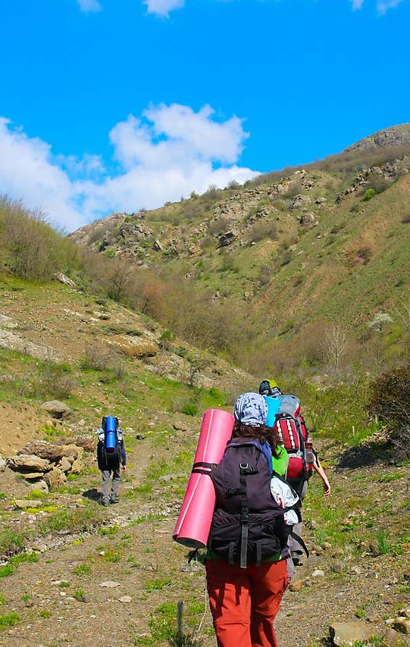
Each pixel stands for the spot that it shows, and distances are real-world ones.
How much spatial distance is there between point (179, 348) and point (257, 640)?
24097 mm

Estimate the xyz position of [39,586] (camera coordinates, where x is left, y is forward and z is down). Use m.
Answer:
(1.79, 6.13, 2.85)

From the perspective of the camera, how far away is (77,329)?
24.0 metres

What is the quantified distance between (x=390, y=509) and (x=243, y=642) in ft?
15.7

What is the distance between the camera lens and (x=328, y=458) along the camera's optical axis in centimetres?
1212

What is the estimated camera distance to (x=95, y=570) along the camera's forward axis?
22.0 ft

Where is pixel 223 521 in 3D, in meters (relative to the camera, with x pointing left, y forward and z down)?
(-0.10, 3.12, 1.08)

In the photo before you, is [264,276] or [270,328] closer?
[270,328]

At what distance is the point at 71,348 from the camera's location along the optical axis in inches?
865

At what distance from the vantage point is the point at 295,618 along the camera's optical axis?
4853mm

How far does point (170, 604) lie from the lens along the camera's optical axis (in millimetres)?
5611

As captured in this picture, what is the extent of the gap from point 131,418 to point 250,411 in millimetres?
14874

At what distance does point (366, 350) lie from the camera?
3071 cm

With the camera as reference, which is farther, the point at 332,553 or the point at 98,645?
the point at 332,553

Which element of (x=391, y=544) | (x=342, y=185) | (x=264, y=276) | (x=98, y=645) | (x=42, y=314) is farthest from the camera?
(x=342, y=185)

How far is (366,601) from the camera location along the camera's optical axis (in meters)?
4.82

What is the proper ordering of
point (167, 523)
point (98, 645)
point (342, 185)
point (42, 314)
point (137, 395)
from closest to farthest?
point (98, 645), point (167, 523), point (137, 395), point (42, 314), point (342, 185)

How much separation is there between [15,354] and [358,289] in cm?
2900

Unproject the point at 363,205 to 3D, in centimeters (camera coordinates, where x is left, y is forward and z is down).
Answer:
(-1538, 5744, -1137)

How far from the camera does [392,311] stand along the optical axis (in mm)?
36077

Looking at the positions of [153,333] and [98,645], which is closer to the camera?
[98,645]

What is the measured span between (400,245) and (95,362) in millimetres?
30667

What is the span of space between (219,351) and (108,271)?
752cm
